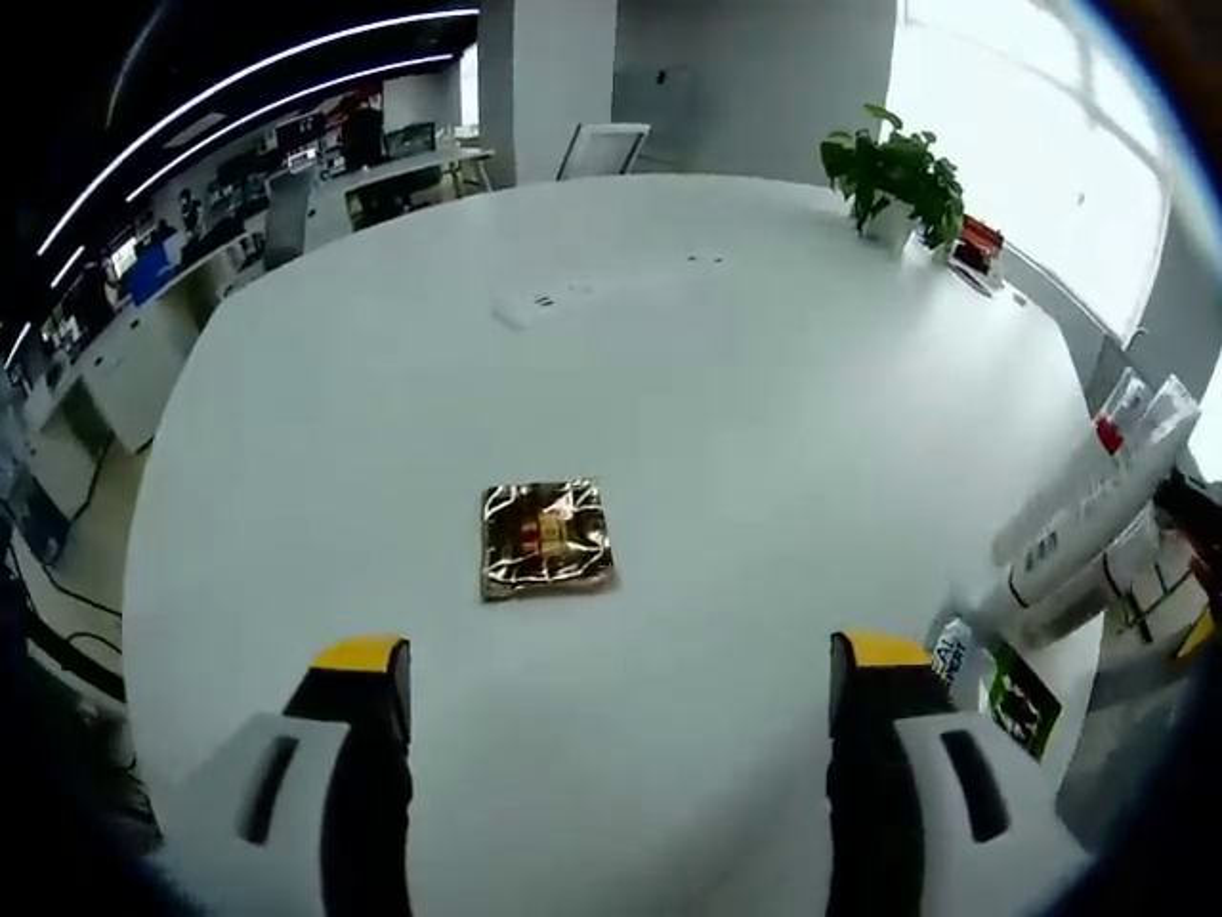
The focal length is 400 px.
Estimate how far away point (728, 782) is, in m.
0.120
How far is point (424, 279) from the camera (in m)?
0.397
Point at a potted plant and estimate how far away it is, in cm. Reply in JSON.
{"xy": [902, 190], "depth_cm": 52.6}
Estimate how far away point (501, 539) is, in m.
0.191
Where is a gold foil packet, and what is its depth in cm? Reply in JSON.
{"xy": [545, 530], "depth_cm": 19.6}
